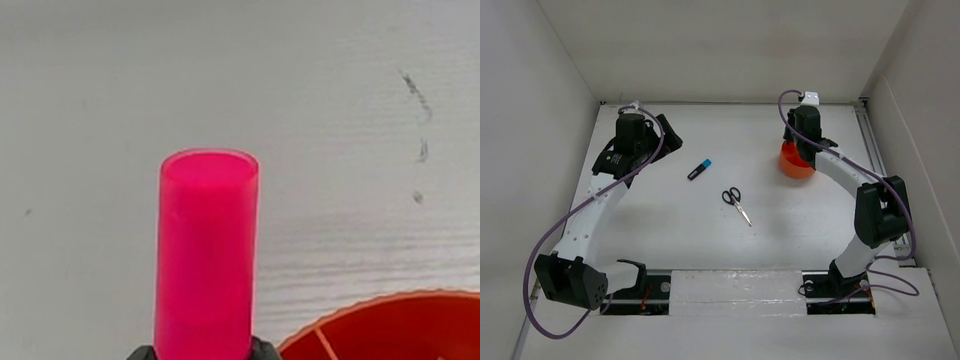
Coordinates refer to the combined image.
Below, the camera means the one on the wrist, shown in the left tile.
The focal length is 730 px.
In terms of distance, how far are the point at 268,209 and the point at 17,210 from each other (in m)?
0.115

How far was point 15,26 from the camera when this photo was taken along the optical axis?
36.8 cm

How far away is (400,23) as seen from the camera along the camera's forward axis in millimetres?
347

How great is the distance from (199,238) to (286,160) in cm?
22.3

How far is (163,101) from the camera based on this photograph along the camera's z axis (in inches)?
13.55

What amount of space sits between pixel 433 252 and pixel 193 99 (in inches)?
5.09

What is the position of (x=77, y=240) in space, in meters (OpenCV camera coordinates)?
(-0.073, 0.027, 0.324)

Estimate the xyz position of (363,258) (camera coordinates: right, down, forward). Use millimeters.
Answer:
(53, 34, 308)

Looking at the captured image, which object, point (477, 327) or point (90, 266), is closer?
point (477, 327)

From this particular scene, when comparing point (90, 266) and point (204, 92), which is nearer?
point (90, 266)

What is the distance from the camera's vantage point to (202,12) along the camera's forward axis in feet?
1.180

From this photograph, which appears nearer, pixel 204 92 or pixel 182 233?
pixel 182 233

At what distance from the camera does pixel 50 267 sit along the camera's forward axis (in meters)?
0.320

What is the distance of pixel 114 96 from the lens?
0.348 m

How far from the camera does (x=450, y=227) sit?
30.9 centimetres

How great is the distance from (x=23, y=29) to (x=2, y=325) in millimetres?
148

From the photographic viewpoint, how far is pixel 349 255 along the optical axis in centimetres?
30.9

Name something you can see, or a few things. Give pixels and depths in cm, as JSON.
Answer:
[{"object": "pink-and-black highlighter", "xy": [204, 280], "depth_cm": 10.9}]
